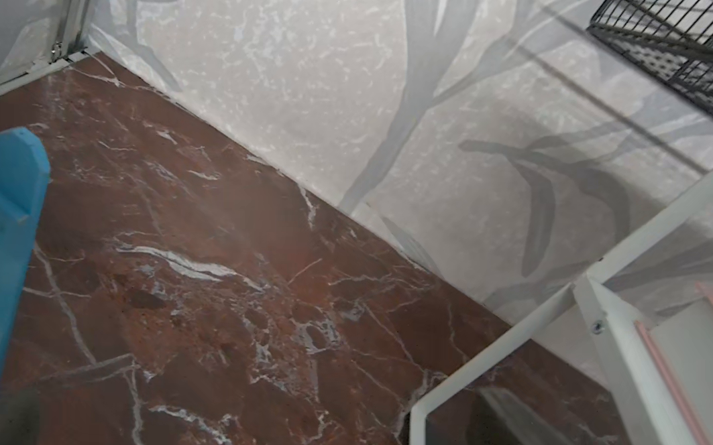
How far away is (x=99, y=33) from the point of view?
0.470m

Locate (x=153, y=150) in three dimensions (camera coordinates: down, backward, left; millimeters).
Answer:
(-65, -406, 199)

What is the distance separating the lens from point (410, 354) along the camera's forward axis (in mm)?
446

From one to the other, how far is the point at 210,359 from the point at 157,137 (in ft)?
0.732

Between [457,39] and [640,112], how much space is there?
0.179 metres

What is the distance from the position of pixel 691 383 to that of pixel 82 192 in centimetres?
38.1

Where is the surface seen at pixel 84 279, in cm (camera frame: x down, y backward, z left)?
(3.9, -28.6, 18.8)

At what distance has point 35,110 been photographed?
34.3 cm

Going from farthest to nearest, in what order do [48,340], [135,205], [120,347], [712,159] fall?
[712,159], [135,205], [120,347], [48,340]

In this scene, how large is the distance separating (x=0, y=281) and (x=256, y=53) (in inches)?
15.06

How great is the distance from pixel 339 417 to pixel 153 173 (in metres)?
0.244

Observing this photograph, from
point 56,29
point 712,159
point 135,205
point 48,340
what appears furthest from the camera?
point 712,159

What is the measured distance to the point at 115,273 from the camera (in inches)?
11.91

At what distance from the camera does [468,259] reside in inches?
23.21

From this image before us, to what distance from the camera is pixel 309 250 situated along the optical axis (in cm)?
45.3

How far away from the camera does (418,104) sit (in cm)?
49.8

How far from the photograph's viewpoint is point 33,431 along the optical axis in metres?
0.089

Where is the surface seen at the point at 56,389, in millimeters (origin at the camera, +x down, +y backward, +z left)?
(90, -237, 171)

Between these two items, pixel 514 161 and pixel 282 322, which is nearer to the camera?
pixel 282 322

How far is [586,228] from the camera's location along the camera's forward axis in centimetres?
55.7

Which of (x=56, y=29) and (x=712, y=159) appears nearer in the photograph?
(x=56, y=29)

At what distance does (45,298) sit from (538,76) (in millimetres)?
465

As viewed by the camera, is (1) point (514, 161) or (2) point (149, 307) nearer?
(2) point (149, 307)
